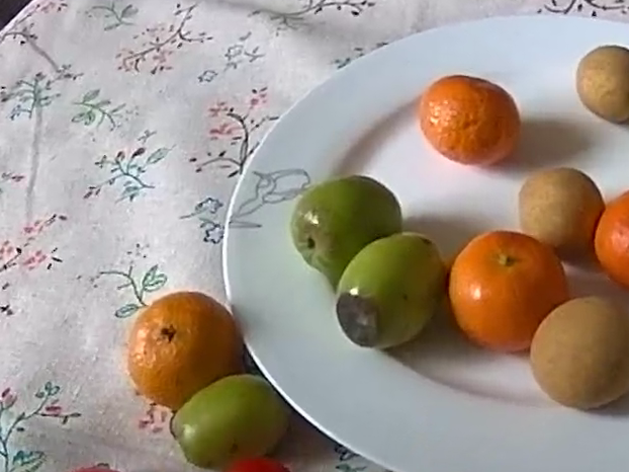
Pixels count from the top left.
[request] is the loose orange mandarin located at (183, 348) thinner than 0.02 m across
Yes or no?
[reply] no
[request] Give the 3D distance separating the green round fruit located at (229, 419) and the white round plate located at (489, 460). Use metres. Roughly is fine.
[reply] approximately 0.07 m
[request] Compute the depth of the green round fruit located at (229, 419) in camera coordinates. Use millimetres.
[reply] approximately 195 mm
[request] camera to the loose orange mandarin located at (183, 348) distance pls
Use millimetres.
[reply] approximately 208 mm
